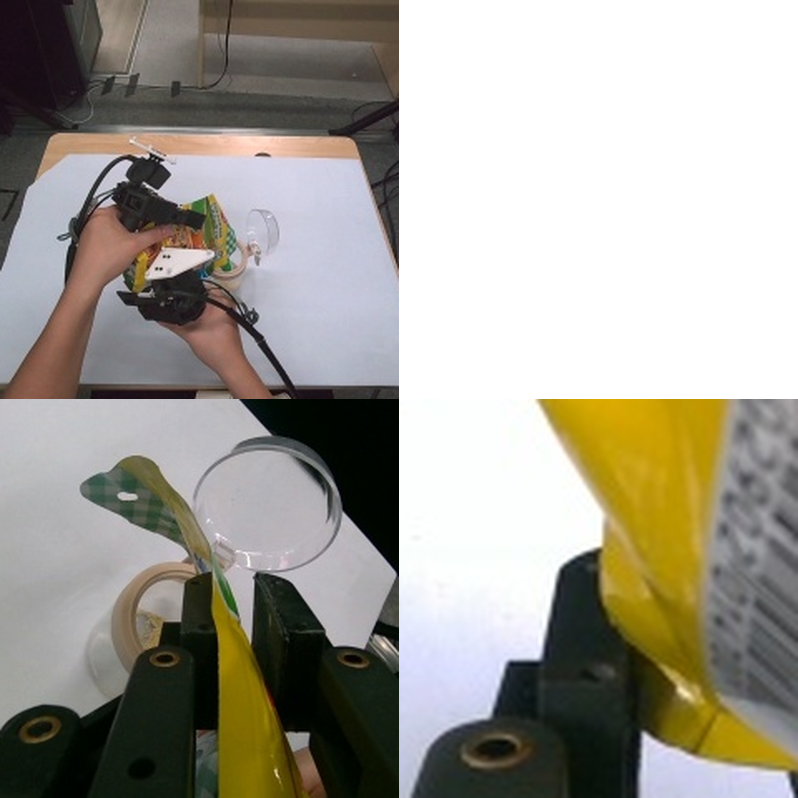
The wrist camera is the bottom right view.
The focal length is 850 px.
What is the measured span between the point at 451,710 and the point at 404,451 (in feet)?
0.423

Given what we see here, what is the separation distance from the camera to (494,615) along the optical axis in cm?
27.5

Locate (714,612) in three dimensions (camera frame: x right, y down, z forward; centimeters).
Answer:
(1.1, 0.1, 8.2)

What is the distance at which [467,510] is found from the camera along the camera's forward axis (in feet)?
1.019

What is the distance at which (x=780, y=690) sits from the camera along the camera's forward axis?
0.081 metres

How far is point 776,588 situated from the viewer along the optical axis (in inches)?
2.82

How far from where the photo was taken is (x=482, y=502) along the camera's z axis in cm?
31.1

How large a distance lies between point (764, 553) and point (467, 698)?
0.647 ft

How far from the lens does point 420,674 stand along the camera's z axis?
0.268m

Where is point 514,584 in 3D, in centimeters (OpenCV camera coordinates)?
(-2.7, -0.5, 28.3)

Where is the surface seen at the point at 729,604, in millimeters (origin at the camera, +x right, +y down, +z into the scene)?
(12, 0, 78)

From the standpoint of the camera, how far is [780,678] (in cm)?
8.0

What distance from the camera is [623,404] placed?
0.079 metres

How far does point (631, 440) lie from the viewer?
8.1 centimetres
